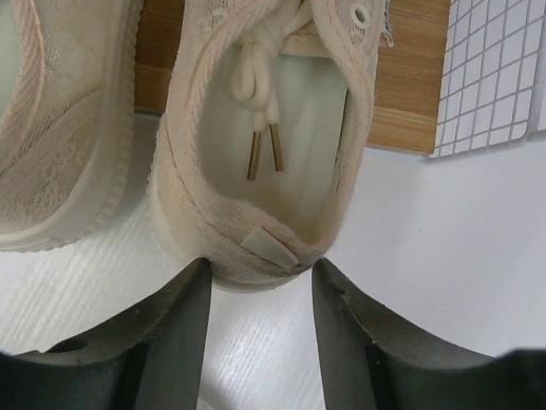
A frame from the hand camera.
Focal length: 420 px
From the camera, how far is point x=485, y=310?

238 mm from the camera.

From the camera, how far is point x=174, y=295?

104 mm from the camera.

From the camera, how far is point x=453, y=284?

234 mm from the camera.

